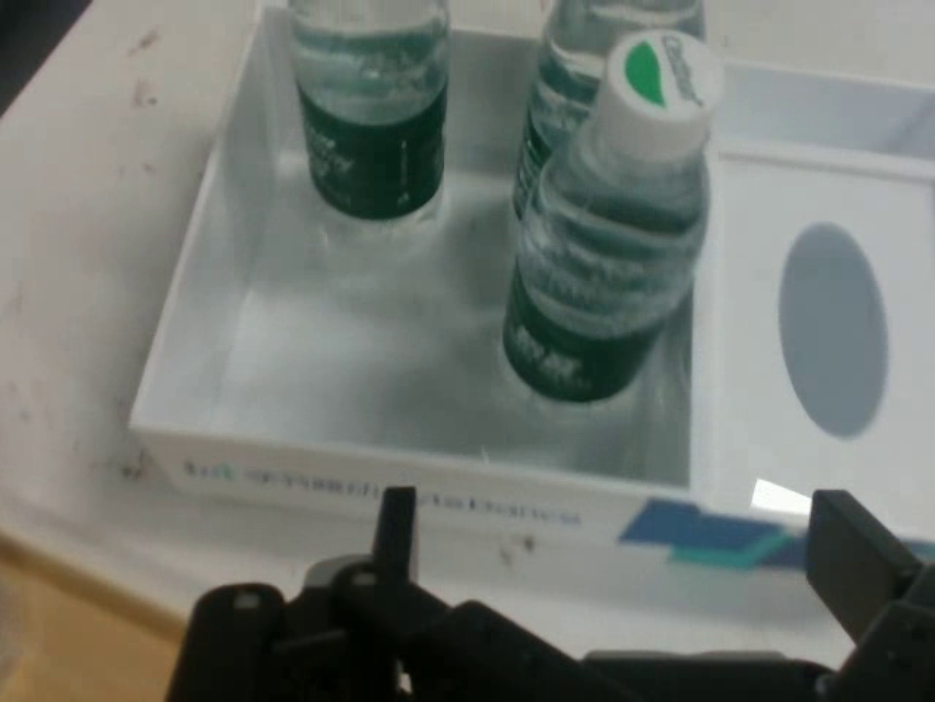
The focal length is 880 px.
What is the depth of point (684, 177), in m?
0.245
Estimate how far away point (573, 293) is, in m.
0.284
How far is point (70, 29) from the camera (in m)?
0.468
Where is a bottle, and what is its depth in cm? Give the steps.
Location: (615, 223)
Endpoints: (534, 194), (703, 239)
Apparent size = √((703 − 534)² + (239 − 194)²) = 175 px
True size ≈ 5.3 cm
Distance from the camera = focal length × true size ÷ apparent size = 880 × 5.3 ÷ 175 = 26.7 cm
